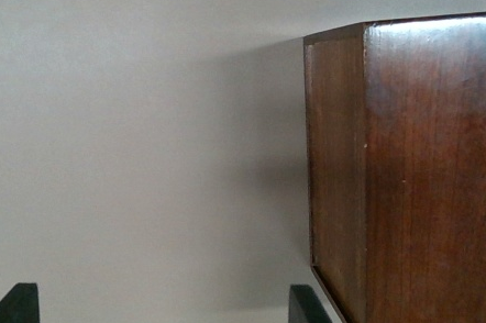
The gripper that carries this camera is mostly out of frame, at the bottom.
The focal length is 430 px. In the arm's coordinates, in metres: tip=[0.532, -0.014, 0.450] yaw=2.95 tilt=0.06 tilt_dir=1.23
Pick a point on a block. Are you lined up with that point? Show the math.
Block: at (422, 106)
Spot straight below the gripper: (186, 142)
Gap right in the picture ≈ 0.225 m
Gap up in the picture ≈ 0.061 m
Picture right, in the arm's axes = (cos(yaw), sin(yaw)) = (cos(2.95), sin(2.95)) = (-0.982, 0.190)
Picture up, in the arm's axes = (-sin(yaw), cos(yaw)) = (-0.190, -0.982)
Move = gap right × picture right + gap up × picture up = 0.225 × (-0.982, 0.190) + 0.061 × (-0.190, -0.982) = (-0.233, -0.017) m
Target = tip + move = (0.532, -0.014) + (-0.233, -0.017) = (0.299, -0.031) m
Distance to move = √((-0.233)² + (-0.017)²) = 0.234 m
Lined up (within 0.02 m)? 0.234 ≥ 0.02, so no
